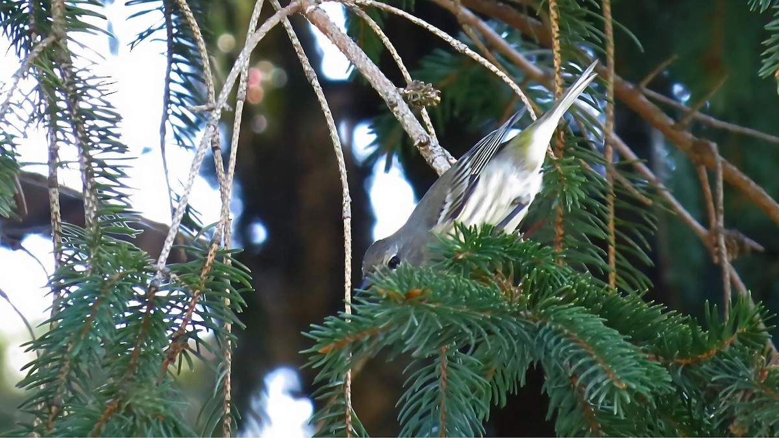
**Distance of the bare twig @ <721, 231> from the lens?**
48 centimetres.

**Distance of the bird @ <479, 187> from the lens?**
52 centimetres.

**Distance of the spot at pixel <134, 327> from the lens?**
35 centimetres.

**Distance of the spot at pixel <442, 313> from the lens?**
33 centimetres.

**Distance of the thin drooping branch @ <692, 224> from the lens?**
51 centimetres.

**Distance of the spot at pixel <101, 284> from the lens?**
35 centimetres.

